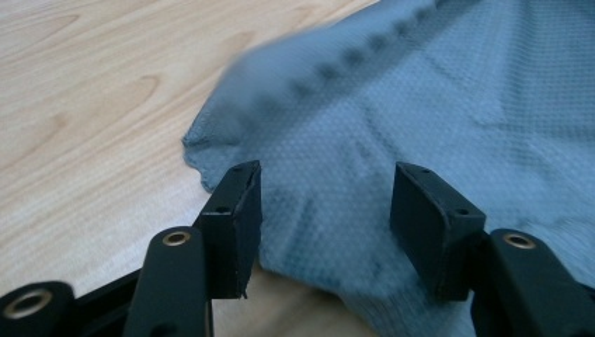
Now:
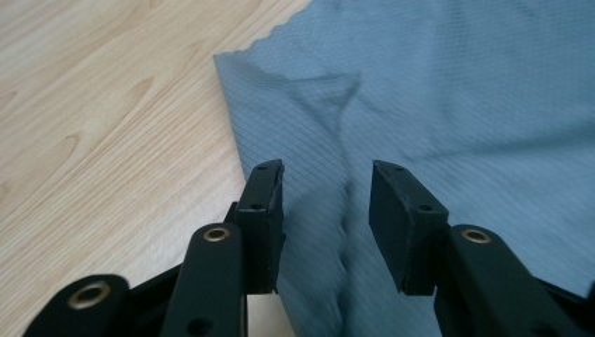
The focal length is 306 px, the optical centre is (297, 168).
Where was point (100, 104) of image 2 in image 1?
[187, 48]
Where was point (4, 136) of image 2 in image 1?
[61, 62]
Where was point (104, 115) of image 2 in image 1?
[193, 62]
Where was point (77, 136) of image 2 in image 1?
[157, 79]
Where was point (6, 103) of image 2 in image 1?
[65, 25]
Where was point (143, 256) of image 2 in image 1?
hidden
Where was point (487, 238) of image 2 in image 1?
on the gripper
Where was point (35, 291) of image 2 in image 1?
[96, 254]
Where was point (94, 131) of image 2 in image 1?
[180, 76]
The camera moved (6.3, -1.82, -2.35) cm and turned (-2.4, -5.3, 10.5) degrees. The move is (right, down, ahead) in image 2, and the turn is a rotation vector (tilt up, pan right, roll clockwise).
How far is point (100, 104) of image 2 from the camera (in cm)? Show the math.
In image 1: (187, 48)
Lens distortion: small
Without the rotation = (187, 48) rotated by (2.4, 5.3, -10.5) degrees = (196, 56)
Parallax in x = 196 - 100 = 96 px
Pixels from centre = 196 - 297 = -101 px
Depth = (focal length × move right - pixels from centre × move ahead) / parallax = (306 × 6.3 - (-101) × (-2.35)) / 96 = (1927.8 - 237.35) / 96 = 1690.45 / 96 = 17.6 cm
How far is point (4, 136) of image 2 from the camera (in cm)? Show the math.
In image 1: (61, 62)
Lens distortion: small
Without the rotation = (61, 62) rotated by (2.4, 5.3, -10.5) degrees = (85, 95)
Parallax in x = 85 - 4 = 81 px
Pixels from centre = 85 - 297 = -212 px
Depth = (focal length × move right - pixels from centre × move ahead) / parallax = (306 × 6.3 - (-212) × (-2.35)) / 81 = (1927.8 - 498.2) / 81 = 1429.6 / 81 = 17.6 cm
